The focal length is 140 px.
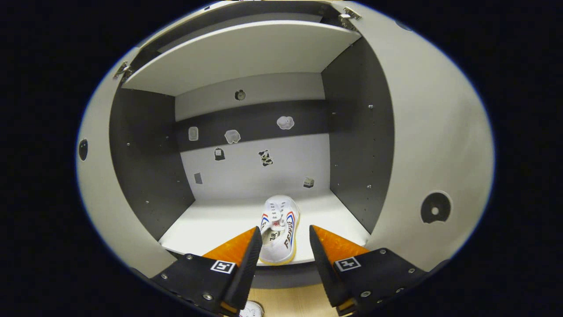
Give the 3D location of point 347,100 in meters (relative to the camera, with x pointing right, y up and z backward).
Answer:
(0.149, 0.161, -0.266)

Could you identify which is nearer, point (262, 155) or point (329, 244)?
point (329, 244)

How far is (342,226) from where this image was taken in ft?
0.913

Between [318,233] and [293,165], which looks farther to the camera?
[293,165]

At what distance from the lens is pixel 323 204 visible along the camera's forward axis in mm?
384

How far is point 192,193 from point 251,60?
1.734ft

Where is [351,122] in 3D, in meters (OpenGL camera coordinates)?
(0.156, 0.102, -0.278)

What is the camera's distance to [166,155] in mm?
317

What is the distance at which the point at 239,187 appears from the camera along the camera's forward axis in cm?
44.9

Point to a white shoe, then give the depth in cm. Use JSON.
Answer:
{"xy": [277, 228], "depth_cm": 25.6}

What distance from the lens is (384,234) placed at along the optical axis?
14.7 centimetres

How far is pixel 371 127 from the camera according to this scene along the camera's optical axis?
0.687 ft

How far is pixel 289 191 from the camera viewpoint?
0.469 metres

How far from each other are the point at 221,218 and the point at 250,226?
0.103 meters

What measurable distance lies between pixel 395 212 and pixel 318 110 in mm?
378

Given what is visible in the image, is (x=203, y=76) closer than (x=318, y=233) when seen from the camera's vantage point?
No

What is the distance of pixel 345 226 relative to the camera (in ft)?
0.901

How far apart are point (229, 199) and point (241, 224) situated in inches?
6.44
